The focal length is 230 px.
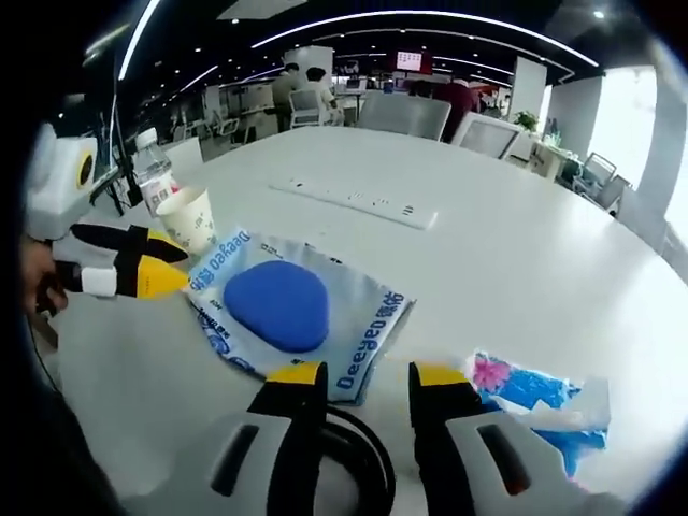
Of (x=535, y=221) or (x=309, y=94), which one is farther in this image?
(x=309, y=94)

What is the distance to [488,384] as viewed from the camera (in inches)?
5.72

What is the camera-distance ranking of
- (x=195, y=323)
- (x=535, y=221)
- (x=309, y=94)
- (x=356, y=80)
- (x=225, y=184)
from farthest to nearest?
(x=356, y=80) → (x=309, y=94) → (x=225, y=184) → (x=535, y=221) → (x=195, y=323)

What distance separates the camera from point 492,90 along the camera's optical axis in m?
3.241

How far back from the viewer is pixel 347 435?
11.5 centimetres

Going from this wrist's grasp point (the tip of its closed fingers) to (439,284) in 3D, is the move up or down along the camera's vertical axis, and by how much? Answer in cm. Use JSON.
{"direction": "up", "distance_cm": 3.2}

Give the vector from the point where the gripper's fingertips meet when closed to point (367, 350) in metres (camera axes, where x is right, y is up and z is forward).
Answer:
(-0.009, -0.007, 0.023)

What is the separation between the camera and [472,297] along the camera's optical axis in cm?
21.4

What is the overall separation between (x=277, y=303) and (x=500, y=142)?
4.092 feet

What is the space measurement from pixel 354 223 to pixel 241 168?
1.346 ft

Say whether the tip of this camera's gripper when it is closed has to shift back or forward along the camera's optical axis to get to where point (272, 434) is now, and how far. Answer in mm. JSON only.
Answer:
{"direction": "back", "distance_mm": 77}

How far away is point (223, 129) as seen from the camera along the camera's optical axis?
123.53 inches

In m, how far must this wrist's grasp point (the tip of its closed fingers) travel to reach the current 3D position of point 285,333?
0.084

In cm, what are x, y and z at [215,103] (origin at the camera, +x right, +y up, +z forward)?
(-331.1, 352.7, 331.2)

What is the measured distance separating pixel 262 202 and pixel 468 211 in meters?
0.342

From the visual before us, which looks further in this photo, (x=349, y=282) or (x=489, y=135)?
(x=489, y=135)

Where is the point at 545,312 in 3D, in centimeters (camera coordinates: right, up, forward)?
(20.8, -5.8, 19.7)

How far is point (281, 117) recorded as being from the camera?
2.879 metres

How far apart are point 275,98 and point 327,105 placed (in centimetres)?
88.1

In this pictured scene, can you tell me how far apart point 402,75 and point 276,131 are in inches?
92.48

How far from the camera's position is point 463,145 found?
87.4cm

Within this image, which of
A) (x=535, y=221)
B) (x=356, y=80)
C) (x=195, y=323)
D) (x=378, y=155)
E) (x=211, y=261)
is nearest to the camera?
(x=195, y=323)

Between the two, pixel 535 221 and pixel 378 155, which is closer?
pixel 535 221

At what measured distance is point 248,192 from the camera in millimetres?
377

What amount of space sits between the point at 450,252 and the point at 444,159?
414mm

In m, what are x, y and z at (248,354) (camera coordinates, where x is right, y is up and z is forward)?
(-0.094, -0.075, 0.158)

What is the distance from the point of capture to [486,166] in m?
0.563
